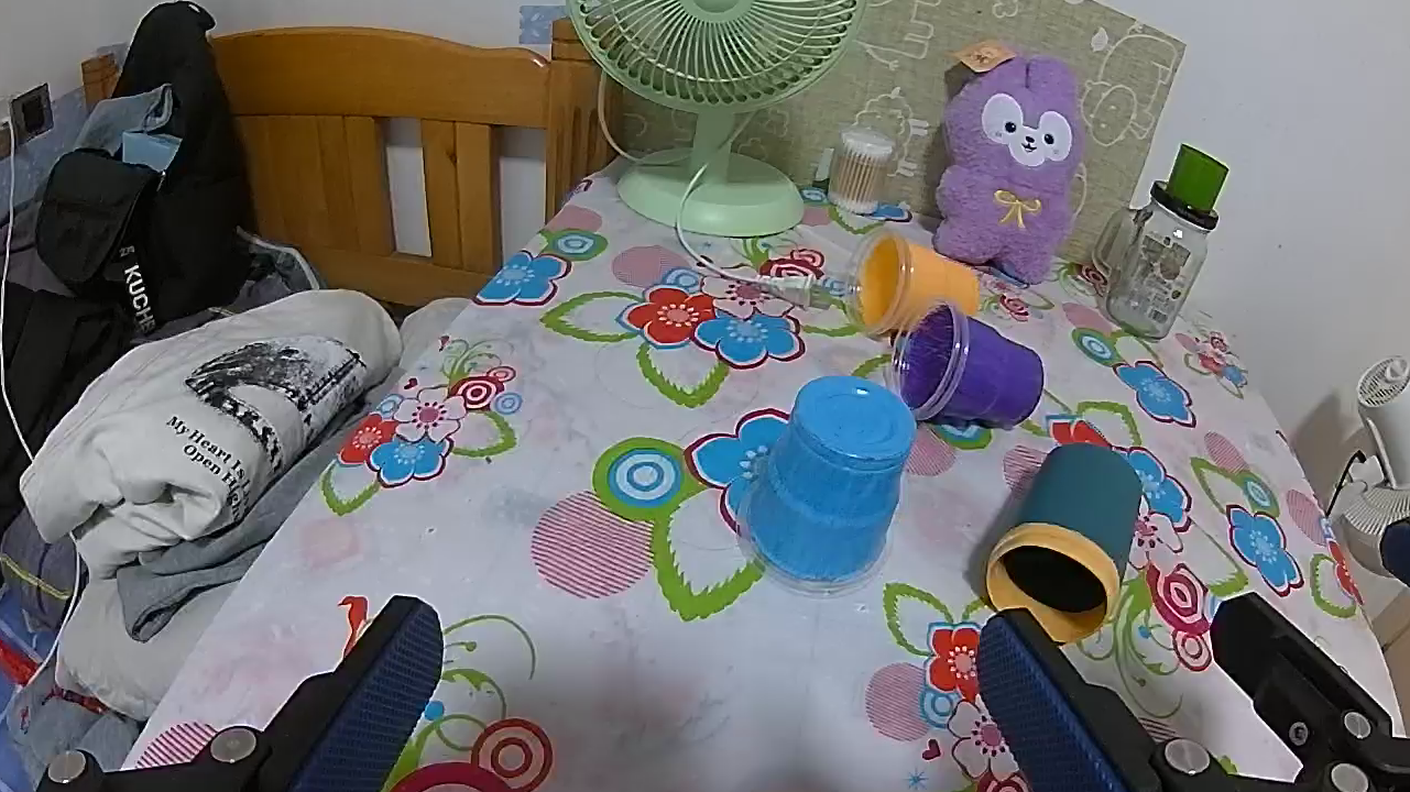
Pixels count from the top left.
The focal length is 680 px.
Is a small cleared corner of the counter enough for the purple cup at (958, 373) if it's enough for the purple plush toy?
Answer: yes
If you convert top-origin pixel y to y-up coordinates using y' = height - y, which has the smaller y', the purple cup at (958, 373) or the purple plush toy?
Answer: the purple cup
Would the purple plush toy lead if the blue cup at (822, 502) and the purple plush toy got reeled in toward the camera together?
Answer: no
If a gripper is opened to exactly fit the purple plush toy and then used on the blue cup at (822, 502), would the opening be too wide or too narrow?
Answer: too wide
